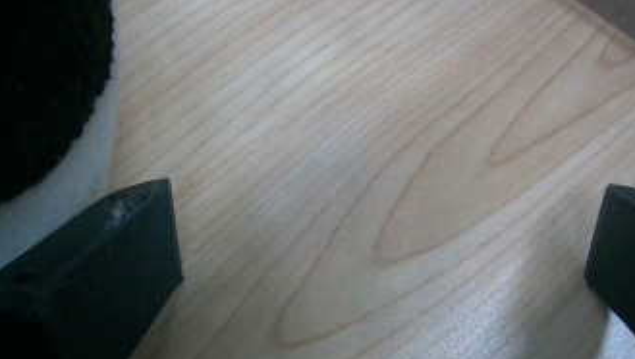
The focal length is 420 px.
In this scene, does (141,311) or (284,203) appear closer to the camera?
(141,311)

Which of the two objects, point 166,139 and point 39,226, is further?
point 166,139

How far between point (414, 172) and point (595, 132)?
0.05 meters

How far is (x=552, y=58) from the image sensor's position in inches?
4.64

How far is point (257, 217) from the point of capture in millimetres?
101

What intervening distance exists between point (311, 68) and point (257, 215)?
46 mm

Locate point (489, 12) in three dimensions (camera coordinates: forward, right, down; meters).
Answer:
(0.126, 0.053, -0.052)

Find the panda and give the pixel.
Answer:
[12,68]

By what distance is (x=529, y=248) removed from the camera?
95 mm

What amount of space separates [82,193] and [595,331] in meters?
0.11

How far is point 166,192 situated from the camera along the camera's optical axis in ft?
0.26

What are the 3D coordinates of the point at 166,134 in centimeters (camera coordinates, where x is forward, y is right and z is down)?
(11.2, -3.9, -1.2)

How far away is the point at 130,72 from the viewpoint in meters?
0.12

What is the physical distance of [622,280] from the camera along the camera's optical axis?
74mm

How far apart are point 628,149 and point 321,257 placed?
8.5 centimetres

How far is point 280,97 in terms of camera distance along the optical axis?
11.6 centimetres

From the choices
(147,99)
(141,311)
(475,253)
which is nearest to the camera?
(141,311)

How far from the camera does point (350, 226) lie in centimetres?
9.9
